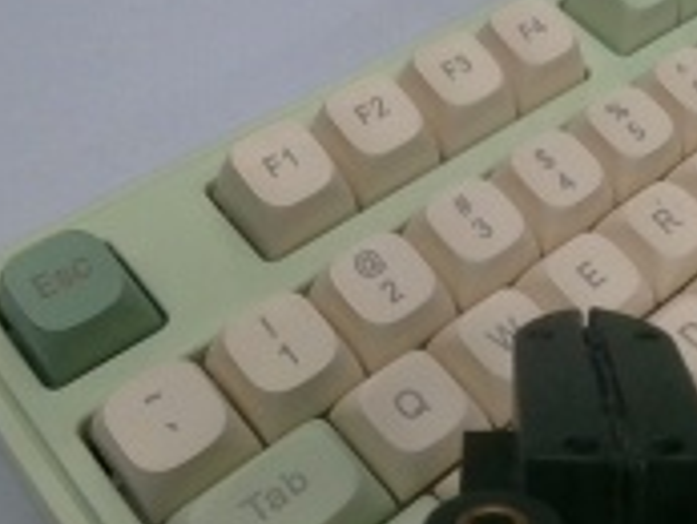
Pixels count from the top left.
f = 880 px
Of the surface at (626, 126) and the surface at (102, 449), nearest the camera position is the surface at (102, 449).
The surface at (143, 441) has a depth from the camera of 12.2 centimeters.
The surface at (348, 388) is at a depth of 13.3 centimeters.
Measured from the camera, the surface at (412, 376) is 13.0 centimeters away.
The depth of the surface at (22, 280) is 13.5 centimeters.
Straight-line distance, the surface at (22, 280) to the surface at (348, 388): 4.9 centimeters.
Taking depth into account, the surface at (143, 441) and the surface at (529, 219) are 7.1 centimeters apart.
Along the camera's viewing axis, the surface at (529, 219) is 14.8 centimeters out.
